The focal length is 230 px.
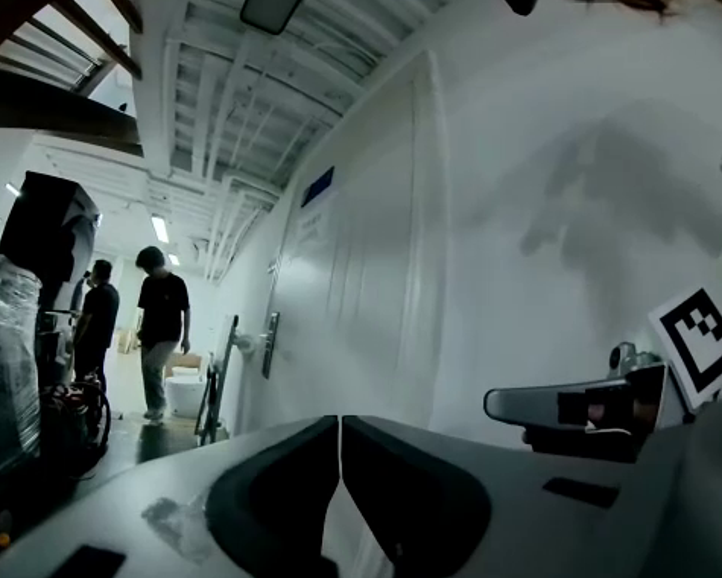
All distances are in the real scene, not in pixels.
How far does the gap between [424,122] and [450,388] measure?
0.699 metres

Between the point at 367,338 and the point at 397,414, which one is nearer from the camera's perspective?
the point at 397,414

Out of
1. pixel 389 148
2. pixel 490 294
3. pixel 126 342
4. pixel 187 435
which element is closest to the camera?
pixel 490 294

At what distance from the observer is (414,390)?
0.420 meters

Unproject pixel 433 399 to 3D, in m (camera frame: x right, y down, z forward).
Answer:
(0.135, 0.196, 0.384)

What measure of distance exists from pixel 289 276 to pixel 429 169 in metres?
0.780

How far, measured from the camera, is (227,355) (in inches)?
47.06

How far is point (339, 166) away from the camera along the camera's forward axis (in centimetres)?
97.6

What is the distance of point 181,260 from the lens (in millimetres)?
4449

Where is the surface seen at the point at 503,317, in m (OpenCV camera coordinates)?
(0.227, 0.042, 0.339)

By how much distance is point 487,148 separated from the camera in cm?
42.8

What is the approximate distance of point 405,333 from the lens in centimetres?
47.9

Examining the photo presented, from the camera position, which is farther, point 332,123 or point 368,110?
point 332,123

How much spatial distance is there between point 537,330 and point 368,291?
15.67 inches

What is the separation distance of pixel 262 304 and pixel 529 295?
4.827ft

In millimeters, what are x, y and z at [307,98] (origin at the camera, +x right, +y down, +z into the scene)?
(-273, -1100, 1091)

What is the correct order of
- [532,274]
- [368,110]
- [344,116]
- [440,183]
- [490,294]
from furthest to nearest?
[344,116], [368,110], [440,183], [490,294], [532,274]

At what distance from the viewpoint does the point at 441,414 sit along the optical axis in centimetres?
36.3

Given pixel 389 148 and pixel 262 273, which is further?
pixel 262 273

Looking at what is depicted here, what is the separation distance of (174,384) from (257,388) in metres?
2.050

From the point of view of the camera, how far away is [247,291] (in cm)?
199.4

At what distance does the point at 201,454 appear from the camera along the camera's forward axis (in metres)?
0.056

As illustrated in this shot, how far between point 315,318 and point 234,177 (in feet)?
5.258
